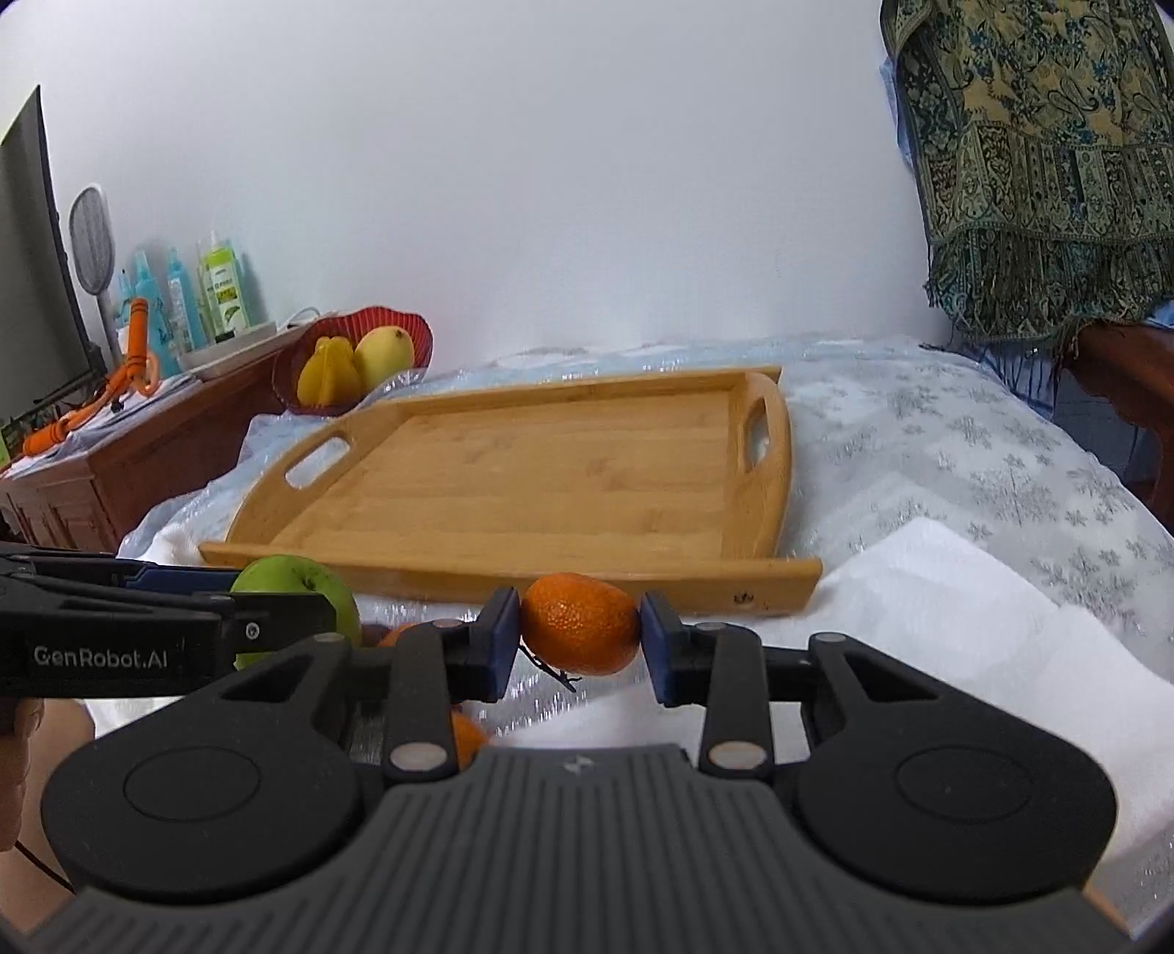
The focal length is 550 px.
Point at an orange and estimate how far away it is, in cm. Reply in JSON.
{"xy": [580, 624], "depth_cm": 12.9}
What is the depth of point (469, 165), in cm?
72.3
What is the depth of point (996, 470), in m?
0.280
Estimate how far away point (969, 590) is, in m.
0.196
